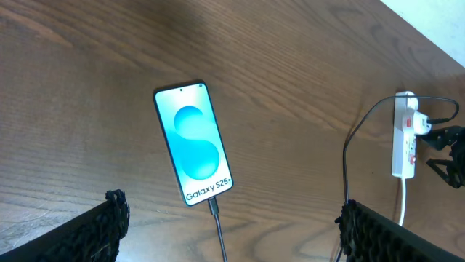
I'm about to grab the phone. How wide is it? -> approx. 73 millimeters
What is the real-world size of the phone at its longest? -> approx. 160 millimeters
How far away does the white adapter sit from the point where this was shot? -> approx. 516 millimeters
